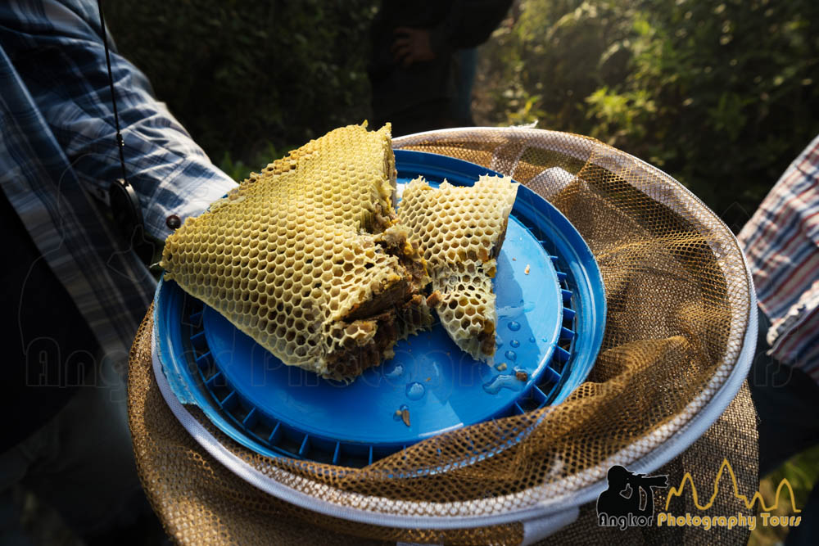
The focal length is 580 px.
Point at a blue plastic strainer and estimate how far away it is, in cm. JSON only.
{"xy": [420, 363], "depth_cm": 38.5}
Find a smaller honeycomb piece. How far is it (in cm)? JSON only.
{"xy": [462, 252], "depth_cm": 41.2}
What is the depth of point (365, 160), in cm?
44.3
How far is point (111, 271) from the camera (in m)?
0.539
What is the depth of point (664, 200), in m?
0.449
